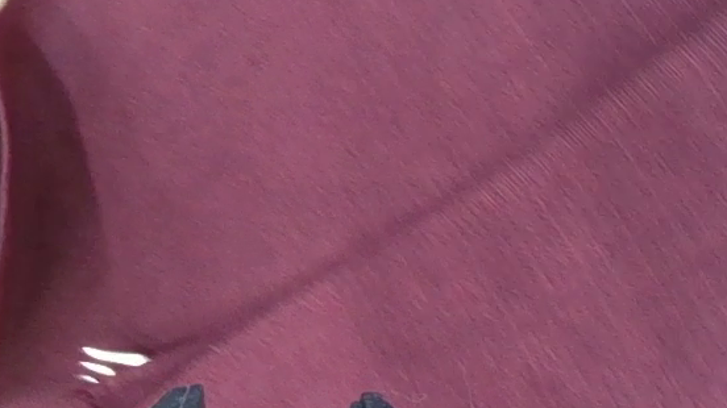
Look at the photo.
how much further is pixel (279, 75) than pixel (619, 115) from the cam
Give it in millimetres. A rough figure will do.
about 53 mm
